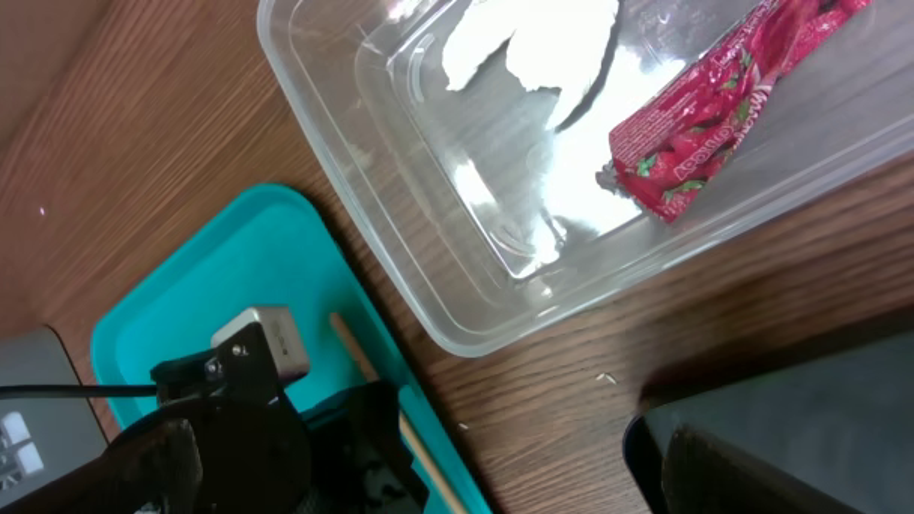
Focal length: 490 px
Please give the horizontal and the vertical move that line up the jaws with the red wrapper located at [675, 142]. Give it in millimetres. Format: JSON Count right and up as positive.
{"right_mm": 109, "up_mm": 33}
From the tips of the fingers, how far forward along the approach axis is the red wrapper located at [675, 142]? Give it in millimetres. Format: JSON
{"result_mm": 149}
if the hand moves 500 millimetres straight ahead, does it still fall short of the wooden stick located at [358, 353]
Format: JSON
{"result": false}
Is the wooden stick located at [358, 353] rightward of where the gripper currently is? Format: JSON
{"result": false}
